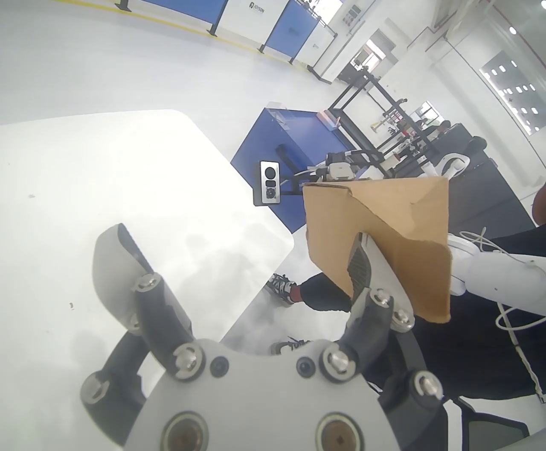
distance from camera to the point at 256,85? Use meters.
Looks like 3.096 m.
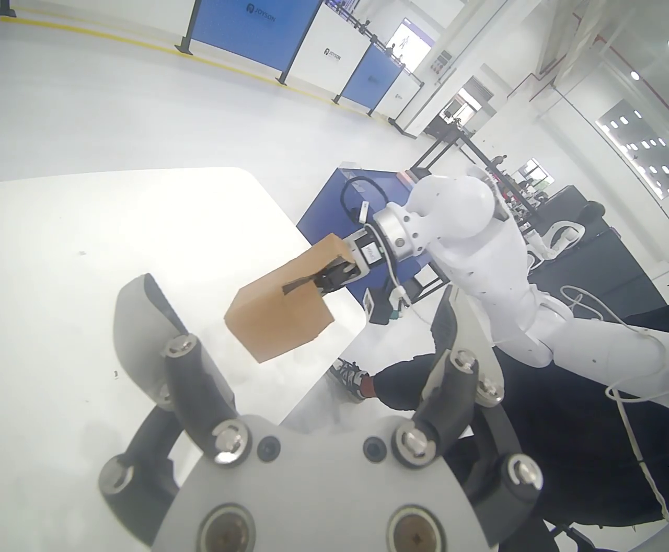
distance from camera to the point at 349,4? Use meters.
Looks like 3.911 m.
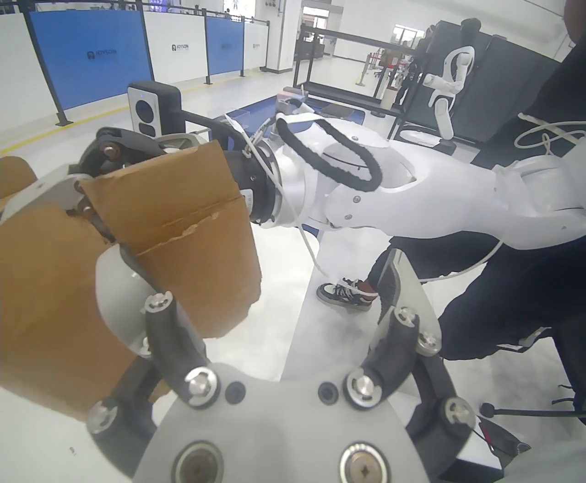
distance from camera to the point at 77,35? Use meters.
Looks like 2.067 m.
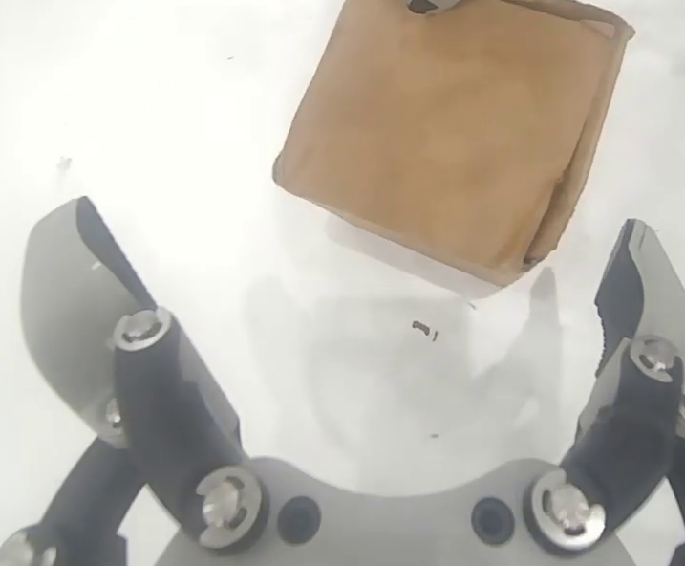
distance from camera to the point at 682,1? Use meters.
Looks like 0.173 m.
